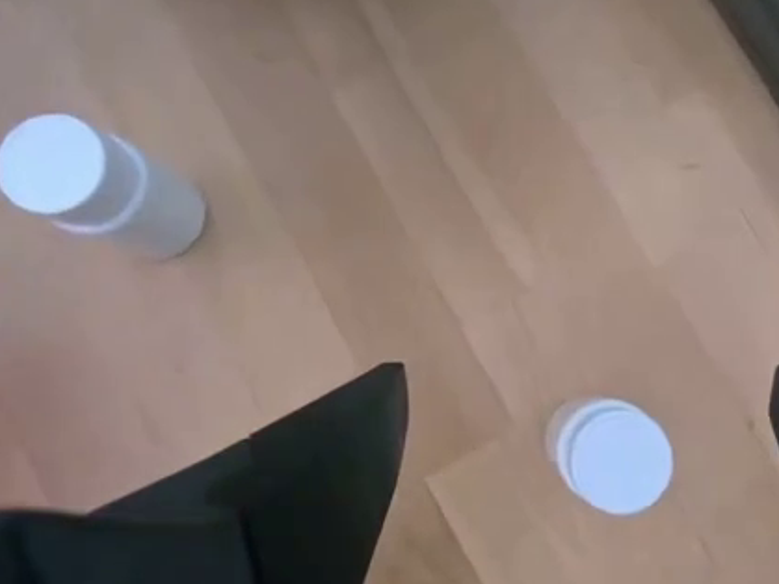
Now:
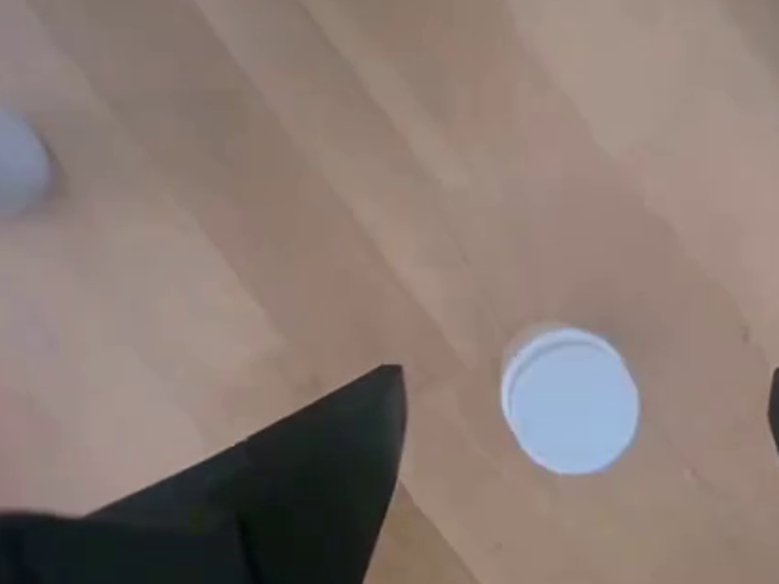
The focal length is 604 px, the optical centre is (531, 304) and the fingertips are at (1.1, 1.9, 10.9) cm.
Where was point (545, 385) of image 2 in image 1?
[598, 446]
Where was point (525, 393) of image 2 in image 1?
[581, 452]
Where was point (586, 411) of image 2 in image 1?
[629, 465]
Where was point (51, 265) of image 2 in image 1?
[190, 298]
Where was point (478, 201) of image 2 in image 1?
[544, 291]
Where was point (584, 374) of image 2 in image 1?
[630, 438]
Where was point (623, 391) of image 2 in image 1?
[659, 452]
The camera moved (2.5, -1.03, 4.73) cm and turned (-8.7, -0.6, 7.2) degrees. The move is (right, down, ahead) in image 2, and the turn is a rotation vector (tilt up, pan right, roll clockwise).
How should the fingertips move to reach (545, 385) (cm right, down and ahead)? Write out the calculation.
In image 1: (598, 446)
Lens distortion: small
Without the rotation = (598, 446) rotated by (8.7, 0.6, -7.2) degrees = (614, 343)
Shift in x = 614 - 545 = 69 px
Pixels from centre = 614 - 531 = 83 px
Depth = (focal length * move right - pixels from centre * move ahead) / shift = (604 * 2.5 - 83 * 4.73) / 69 = (1510 - 392.59) / 69 = 1117.41 / 69 = 16.2 cm
Right of the camera = (x - centre x) * depth / focal length = (545 - 531) * 16.2 / 604 = 0.4 cm
Down from the camera = (y - centre y) * depth / focal length = (385 - 304) * 16.2 / 604 = 2.2 cm
From the fingertips = (right, down, depth) - fingertips = (0.4, 2.2, 16.2) - (1.1, 1.9, 10.9) = (-0.7, 0.3, 5.3) cm
Would the fingertips close on that exact spot? no
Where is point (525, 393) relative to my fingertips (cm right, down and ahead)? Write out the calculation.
In image 1: (581, 452)
Lens distortion: small
Without the rotation = (581, 452) rotated by (8.7, 0.6, -7.2) degrees = (598, 350)
Shift in x = 598 - 525 = 73 px
Pixels from centre = 598 - 531 = 67 px
Depth = (focal length * move right - pixels from centre * move ahead) / shift = (604 * 2.5 - 67 * 4.73) / 73 = (1510 - 316.91) / 73 = 1193.09 / 73 = 16.3 cm
Right of the camera = (x - centre x) * depth / focal length = (525 - 531) * 16.3 / 604 = -0.2 cm
Down from the camera = (y - centre y) * depth / focal length = (393 - 304) * 16.3 / 604 = 2.4 cm
From the fingertips = (right, down, depth) - fingertips = (-0.2, 2.4, 16.3) - (1.1, 1.9, 10.9) = (-1.3, 0.5, 5.4) cm
Would the fingertips close on that exact spot? no
